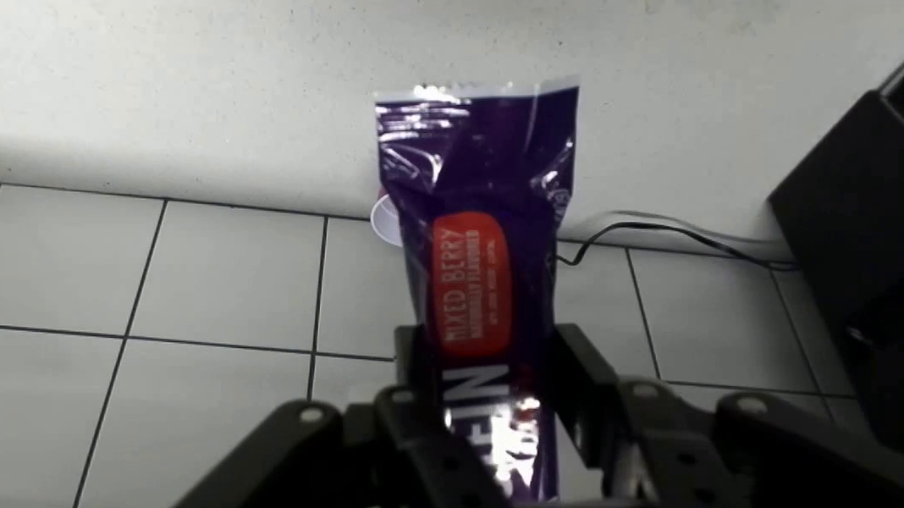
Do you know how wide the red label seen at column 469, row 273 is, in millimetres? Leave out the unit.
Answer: 19
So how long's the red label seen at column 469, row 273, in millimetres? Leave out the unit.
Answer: 36
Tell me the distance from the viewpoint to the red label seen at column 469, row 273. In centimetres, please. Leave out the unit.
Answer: 14.8
